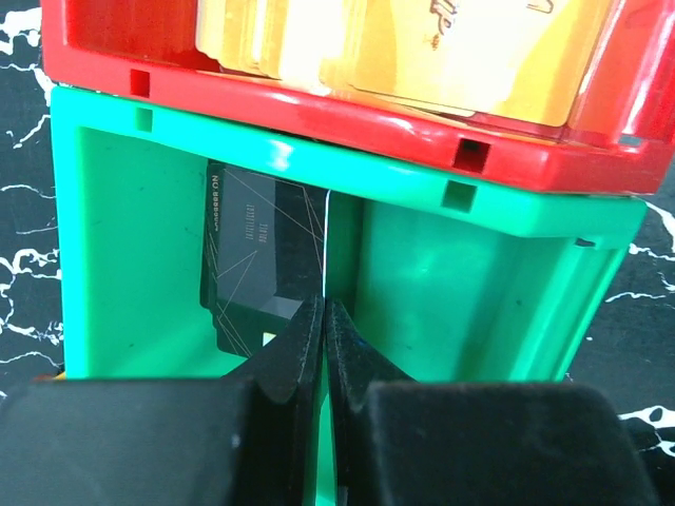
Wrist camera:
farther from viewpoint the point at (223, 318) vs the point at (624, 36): the point at (223, 318)
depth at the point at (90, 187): 13.6 centimeters
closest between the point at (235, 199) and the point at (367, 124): the point at (367, 124)
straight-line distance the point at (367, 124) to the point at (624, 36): 9.0 centimeters
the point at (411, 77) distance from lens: 14.8 centimeters
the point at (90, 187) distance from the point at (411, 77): 11.7 centimeters
